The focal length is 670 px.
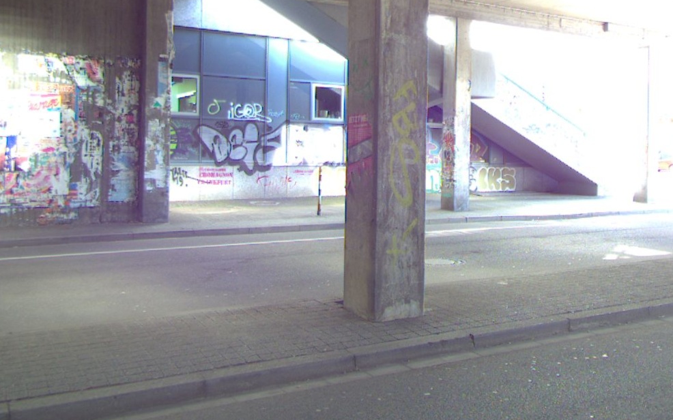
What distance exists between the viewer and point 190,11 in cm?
1614

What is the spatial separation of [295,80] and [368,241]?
12988mm

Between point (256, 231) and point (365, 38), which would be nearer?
point (365, 38)

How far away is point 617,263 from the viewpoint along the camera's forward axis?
7.56 m

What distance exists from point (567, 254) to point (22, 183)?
891 centimetres

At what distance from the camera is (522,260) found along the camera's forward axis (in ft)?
27.9

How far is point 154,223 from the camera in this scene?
1181cm

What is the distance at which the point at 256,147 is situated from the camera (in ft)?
56.8

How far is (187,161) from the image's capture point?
1652cm

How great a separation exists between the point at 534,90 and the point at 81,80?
14.8m

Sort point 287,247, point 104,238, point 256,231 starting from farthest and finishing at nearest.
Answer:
point 256,231
point 104,238
point 287,247

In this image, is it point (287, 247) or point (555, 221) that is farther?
point (555, 221)

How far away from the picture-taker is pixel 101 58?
12.1 metres

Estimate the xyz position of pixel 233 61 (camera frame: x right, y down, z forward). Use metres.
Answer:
(-2.58, -3.59, 16.83)

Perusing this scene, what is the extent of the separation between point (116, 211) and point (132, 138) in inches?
51.3

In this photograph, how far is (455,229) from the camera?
1199 cm

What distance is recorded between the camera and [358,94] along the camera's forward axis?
530 centimetres

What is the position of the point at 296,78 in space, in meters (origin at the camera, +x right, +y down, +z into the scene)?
(-1.03, -3.34, 17.61)

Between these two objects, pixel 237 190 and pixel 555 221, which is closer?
pixel 555 221

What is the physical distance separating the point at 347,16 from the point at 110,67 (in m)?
8.04

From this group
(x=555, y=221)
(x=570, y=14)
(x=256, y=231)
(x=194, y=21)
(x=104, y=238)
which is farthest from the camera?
(x=570, y=14)

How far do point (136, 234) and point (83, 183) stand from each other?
5.64 ft

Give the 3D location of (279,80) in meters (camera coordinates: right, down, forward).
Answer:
(-1.48, -3.27, 17.42)
